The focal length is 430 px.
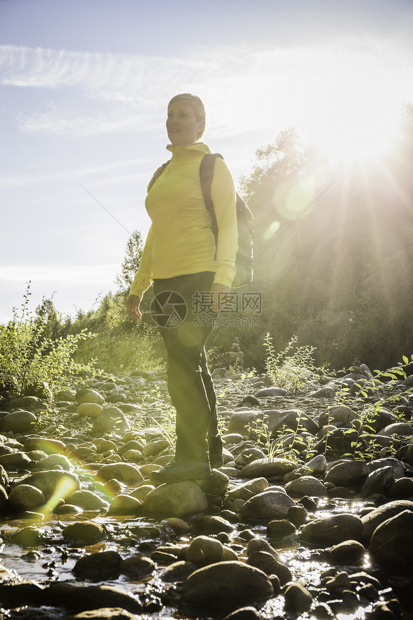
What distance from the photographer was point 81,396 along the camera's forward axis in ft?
18.0

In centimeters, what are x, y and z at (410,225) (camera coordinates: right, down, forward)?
(803, -333, 1692)

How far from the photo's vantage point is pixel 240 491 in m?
2.67

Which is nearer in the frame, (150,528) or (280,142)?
(150,528)

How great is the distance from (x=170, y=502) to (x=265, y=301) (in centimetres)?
1490

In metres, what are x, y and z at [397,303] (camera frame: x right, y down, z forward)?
(6.01, -0.20, 13.55)

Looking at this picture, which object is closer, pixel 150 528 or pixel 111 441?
pixel 150 528

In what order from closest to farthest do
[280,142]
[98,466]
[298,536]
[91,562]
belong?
[91,562] → [298,536] → [98,466] → [280,142]

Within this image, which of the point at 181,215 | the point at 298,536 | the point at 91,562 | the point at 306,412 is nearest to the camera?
the point at 91,562

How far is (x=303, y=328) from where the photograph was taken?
13.5 m

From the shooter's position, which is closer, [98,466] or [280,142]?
[98,466]

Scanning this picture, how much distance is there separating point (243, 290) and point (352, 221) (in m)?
6.05

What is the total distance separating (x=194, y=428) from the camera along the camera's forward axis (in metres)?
2.55

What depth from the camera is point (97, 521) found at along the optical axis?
226 cm

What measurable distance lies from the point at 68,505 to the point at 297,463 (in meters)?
1.67

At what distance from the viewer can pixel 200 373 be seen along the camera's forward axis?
8.53 ft

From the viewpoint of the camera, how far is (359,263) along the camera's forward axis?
17703mm

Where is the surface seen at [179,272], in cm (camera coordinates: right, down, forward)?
(-16, -23, 259)

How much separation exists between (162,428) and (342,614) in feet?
8.30

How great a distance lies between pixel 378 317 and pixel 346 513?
1142 cm

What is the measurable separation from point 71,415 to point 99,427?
74 cm

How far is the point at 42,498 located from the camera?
2424 mm

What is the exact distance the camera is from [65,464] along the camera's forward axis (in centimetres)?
298
